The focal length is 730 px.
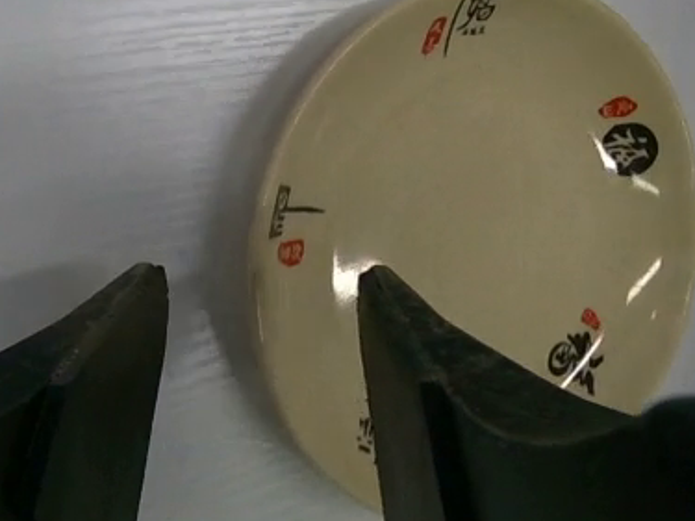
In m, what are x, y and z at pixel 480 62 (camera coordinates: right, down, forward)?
(0.037, -0.055, 0.199)

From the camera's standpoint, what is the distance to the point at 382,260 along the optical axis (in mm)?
196

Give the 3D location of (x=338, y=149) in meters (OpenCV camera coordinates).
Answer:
(-0.002, -0.028, 0.182)

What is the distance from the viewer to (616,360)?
0.779 feet

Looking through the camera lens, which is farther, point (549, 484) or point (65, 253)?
point (65, 253)

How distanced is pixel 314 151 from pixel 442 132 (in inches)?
1.62

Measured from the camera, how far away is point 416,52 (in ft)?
0.612

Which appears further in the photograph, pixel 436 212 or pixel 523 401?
pixel 436 212

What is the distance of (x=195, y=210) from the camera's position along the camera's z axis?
17.1 cm

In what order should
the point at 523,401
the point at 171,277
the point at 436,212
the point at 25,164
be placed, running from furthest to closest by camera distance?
the point at 436,212 > the point at 171,277 > the point at 25,164 > the point at 523,401

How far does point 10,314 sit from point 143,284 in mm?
42

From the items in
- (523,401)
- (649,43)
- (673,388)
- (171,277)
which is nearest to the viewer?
(523,401)

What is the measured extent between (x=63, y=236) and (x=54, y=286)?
1.1 cm

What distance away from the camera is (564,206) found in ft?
0.734

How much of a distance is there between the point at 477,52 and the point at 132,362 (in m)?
0.127

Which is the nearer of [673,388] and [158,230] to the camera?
[158,230]

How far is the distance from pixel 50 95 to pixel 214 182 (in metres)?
0.042

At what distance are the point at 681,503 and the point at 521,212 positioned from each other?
0.602 ft

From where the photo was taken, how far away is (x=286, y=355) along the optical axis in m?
0.182

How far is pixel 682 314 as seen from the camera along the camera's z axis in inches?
9.52

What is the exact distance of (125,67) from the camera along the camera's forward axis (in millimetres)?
157

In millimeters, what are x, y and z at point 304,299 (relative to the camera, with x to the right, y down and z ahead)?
(-11, 10, 185)

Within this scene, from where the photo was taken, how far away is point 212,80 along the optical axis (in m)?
0.167
